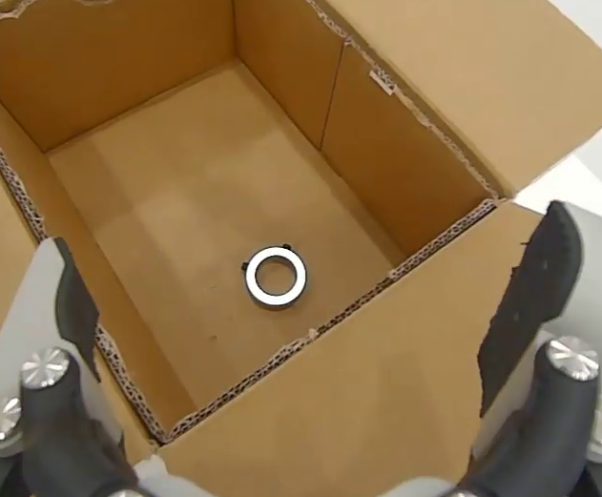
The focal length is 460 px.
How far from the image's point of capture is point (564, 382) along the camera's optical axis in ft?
0.239

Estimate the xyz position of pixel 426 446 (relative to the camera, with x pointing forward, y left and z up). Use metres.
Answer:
(0.177, -0.047, -0.076)

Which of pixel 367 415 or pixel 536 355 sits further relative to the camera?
pixel 367 415

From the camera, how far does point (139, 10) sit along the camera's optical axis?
35.4 cm

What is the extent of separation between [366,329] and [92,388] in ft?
0.524

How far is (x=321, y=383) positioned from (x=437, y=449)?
5.9 cm

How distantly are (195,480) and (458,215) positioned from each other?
0.224 m

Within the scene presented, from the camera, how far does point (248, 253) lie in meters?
0.406

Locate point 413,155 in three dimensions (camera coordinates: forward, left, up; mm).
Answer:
(316, -77, 66)

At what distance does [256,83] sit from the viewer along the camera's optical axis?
0.465 meters

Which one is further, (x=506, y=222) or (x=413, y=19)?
(x=413, y=19)

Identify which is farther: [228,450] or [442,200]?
[442,200]

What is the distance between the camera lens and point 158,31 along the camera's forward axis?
0.382 metres

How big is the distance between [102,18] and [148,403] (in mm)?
291

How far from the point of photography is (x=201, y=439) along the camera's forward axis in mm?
209

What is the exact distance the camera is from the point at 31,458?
0.223 feet

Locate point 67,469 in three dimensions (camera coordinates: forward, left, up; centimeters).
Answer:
(6.6, 3.4, -3.1)

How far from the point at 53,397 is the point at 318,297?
32.7 cm

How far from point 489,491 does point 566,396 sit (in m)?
0.020

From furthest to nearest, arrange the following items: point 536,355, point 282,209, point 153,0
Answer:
point 282,209 > point 153,0 > point 536,355

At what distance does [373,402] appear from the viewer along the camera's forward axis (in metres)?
0.198

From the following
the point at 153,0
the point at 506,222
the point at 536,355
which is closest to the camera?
the point at 536,355

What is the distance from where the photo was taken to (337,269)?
40.6cm
